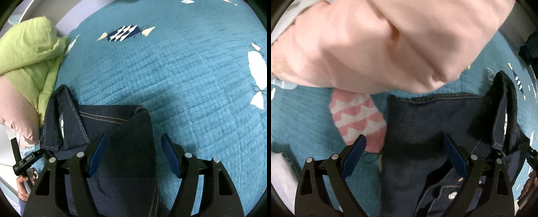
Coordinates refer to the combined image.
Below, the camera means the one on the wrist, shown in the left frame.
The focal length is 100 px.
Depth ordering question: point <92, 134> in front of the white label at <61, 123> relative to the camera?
yes
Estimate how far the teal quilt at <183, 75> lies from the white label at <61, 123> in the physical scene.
296 mm
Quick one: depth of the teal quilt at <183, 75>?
142 mm
